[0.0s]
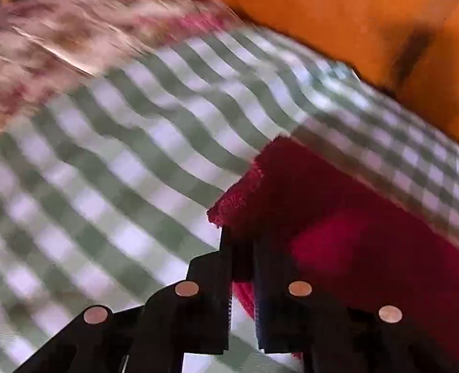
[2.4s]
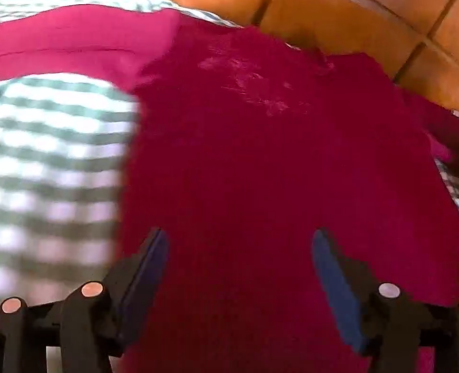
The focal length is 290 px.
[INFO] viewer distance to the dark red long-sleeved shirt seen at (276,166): 23.3 centimetres
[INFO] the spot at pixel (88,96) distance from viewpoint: 22.6 centimetres
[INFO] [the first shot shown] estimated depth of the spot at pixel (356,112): 20.0 centimetres
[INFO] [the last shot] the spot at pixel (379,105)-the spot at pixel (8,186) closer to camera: The spot at pixel (8,186)
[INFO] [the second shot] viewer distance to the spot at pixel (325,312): 17.0 centimetres
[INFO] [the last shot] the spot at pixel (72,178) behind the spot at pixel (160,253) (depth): 7.4 centimetres
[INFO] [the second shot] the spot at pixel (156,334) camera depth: 13.8 centimetres
